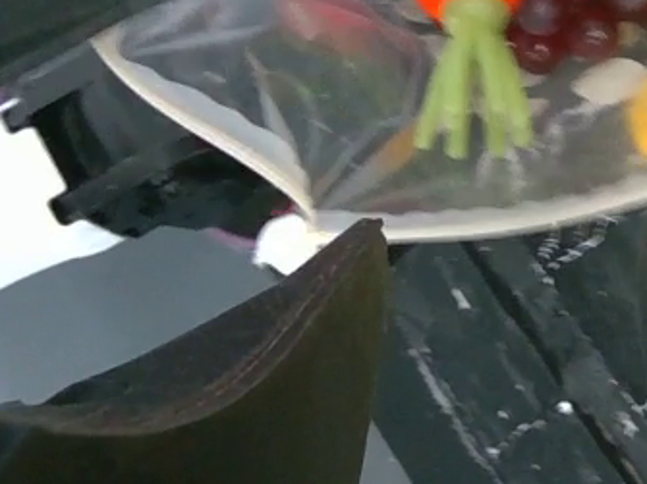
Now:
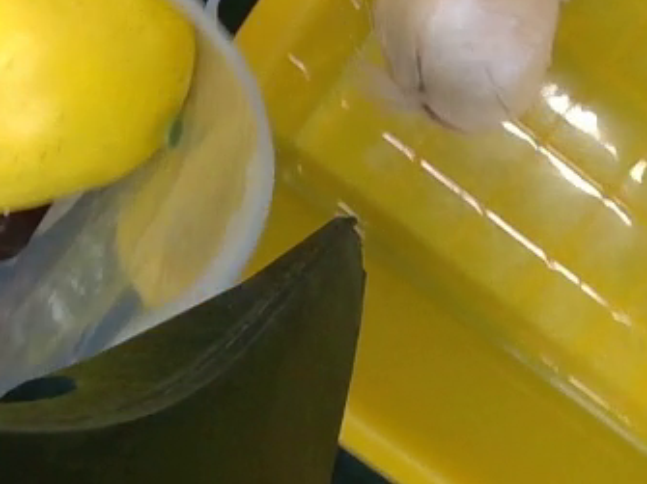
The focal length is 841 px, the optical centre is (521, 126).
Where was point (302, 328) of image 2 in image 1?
on the gripper
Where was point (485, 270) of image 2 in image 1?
out of view
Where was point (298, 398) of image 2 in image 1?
on the gripper
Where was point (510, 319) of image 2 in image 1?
out of view
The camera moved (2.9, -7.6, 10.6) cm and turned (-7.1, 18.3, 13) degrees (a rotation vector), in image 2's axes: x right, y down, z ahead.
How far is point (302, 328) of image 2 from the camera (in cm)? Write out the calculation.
Same point in image 1: it moves with the camera, so can't triangulate
Depth ≈ 10.6 cm
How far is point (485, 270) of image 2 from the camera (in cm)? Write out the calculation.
Same point in image 1: out of view, so can't triangulate
Depth ≈ 25.7 cm
